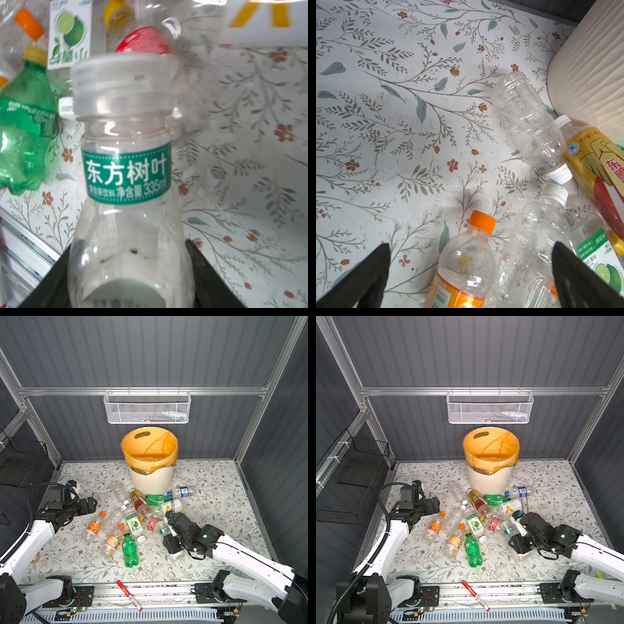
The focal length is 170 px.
Query: What's the camera's distance to point (37, 69), in centimeters? Leave out the unit.
Result: 18.3
Query: What is the distance between the camera and point (220, 162), in centimeters? Leave out the unit.
Result: 20.0
Query: How far does the camera sit from point (179, 15), in centimeters? Leave out the unit.
Result: 20.6
Query: Is the separation between point (237, 151) and the camera under 10 cm?
Result: Nope
Query: Let me know the depth of point (254, 215). Report lengths in centimeters. Leave out the unit.
Result: 19.6
Query: distance point (237, 151) and point (179, 15)
Report lengths in centimeters. Leave out the unit.
Result: 16.2
Query: i need the depth for point (260, 68)
Report lengths in centimeters. Leave out the unit.
Result: 19.7
Query: Tell me the distance between the camera and point (269, 101). Report lengths in centimeters. Leave out the unit.
Result: 19.6
